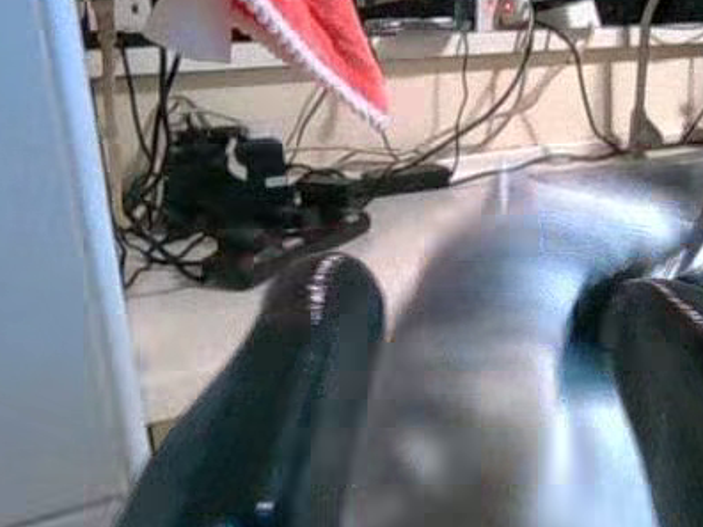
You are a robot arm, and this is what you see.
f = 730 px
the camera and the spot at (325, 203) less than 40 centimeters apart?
No.

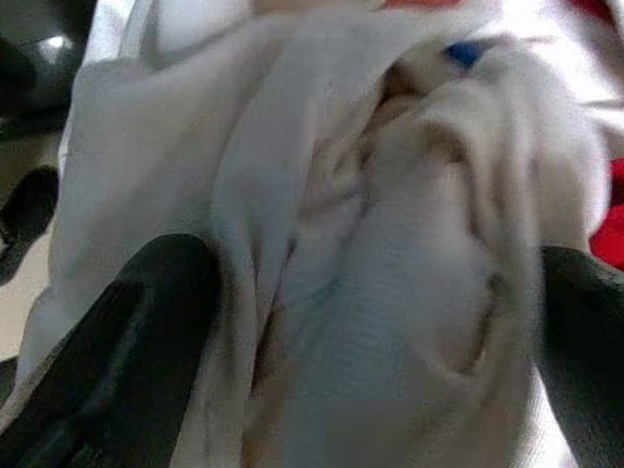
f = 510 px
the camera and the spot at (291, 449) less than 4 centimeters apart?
No.

